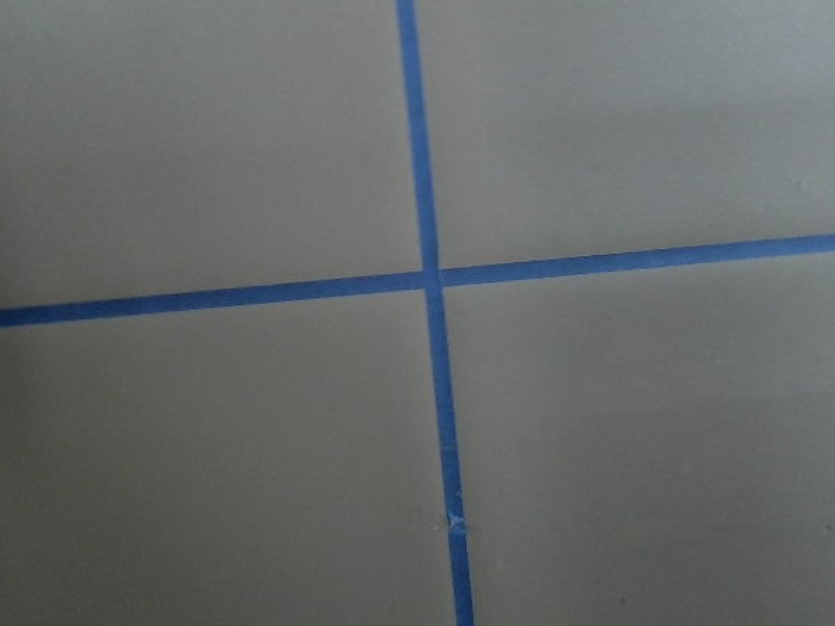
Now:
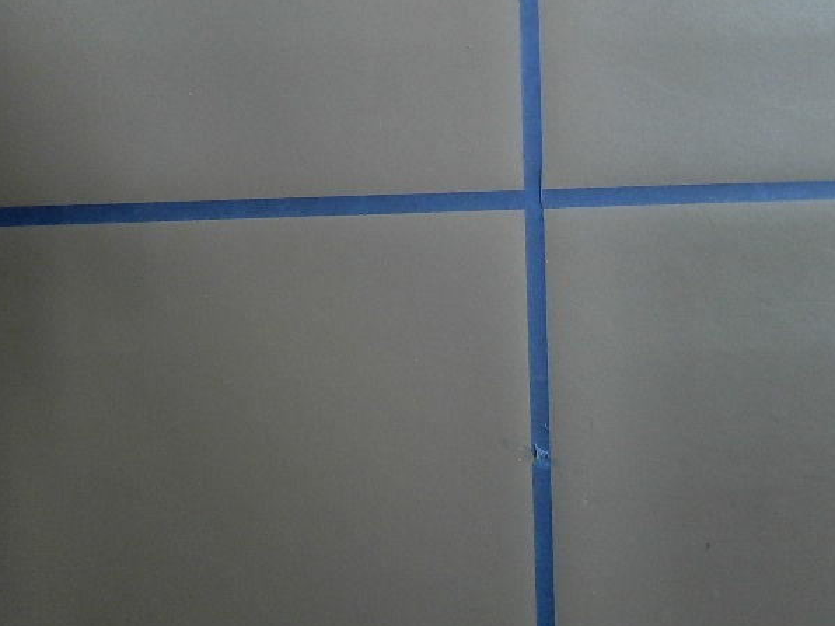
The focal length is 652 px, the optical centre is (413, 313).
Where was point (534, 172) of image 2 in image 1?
[431, 254]
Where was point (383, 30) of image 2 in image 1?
[278, 127]
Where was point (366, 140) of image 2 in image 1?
[269, 232]
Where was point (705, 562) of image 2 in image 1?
[620, 616]
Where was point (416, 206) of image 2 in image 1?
[321, 292]
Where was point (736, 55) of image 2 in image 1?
[616, 131]
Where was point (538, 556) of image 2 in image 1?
[459, 621]
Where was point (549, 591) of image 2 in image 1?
out of view
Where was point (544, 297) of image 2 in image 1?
[448, 371]
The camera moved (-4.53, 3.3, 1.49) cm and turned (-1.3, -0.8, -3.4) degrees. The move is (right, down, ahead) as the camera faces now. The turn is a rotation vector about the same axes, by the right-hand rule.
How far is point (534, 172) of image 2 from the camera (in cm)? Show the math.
Match in image 1: (431, 254)
Lens distortion: small
With the camera's turn undone = (431, 254) rotated by (1.3, 0.8, 3.4) degrees = (444, 240)
Disparity in x = 444 − 534 = -90 px
Pixels from centre = 444 − 413 = 31 px
Depth = (focal length × move right − pixels from centre × move ahead) ÷ disparity = (652 × (-4.53) − 31 × 1.49) ÷ (-90) = (-2953.56 − 46.19) ÷ (-90) = -2999.75 ÷ (-90) = 33.3 cm
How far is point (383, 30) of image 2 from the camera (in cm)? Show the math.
Match in image 1: (278, 127)
Lens distortion: small
With the camera's turn undone = (278, 127) rotated by (1.3, 0.8, 3.4) degrees = (298, 104)
Disparity in x = 298 − 383 = -85 px
Pixels from centre = 298 − 413 = -115 px
Depth = (focal length × move right − pixels from centre × move ahead) ÷ disparity = (652 × (-4.53) − (-115) × 1.49) ÷ (-85) = (-2953.56 − (-171.35)) ÷ (-85) = -2782.21 ÷ (-85) = 32.7 cm
